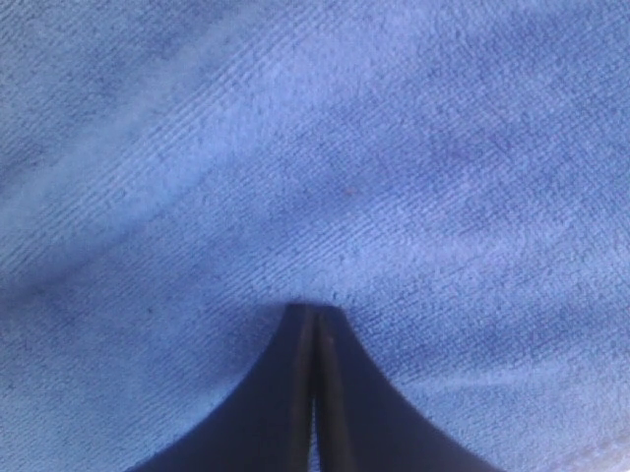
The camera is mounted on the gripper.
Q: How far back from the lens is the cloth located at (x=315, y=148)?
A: It's roughly 10.6 cm from the lens.
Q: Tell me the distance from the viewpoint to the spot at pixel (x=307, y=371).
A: Around 8.9 cm.
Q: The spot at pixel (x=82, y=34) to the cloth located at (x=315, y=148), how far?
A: Just about 5.6 cm.
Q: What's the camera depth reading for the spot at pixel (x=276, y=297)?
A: Roughly 11.5 cm.
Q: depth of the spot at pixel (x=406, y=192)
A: It's roughly 10.7 cm from the lens.
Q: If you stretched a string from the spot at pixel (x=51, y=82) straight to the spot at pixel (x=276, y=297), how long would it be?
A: Somewhere around 7.0 cm.
